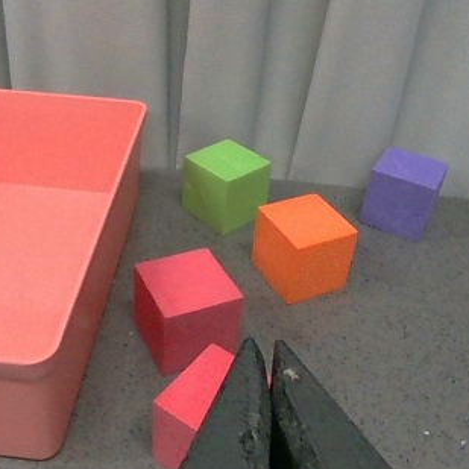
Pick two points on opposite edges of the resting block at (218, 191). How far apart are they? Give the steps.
Real size ~ 8.1 cm
Edge pixels: (202, 221), (243, 148)
Size in pixels = sqrt((243 - 202)**2 + (221 - 148)**2) = 84 px
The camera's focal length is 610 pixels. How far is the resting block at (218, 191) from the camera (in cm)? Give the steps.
Distance = focal length * real size / size in pixels = 610 * 8.1 / 84 = 58.8 cm
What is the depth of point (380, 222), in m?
0.602
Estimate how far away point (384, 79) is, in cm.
59.7
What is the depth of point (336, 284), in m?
0.520
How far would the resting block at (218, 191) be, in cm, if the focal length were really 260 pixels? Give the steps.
Distance = focal length * real size / size in pixels = 260 * 8.1 / 84 = 25.1 cm
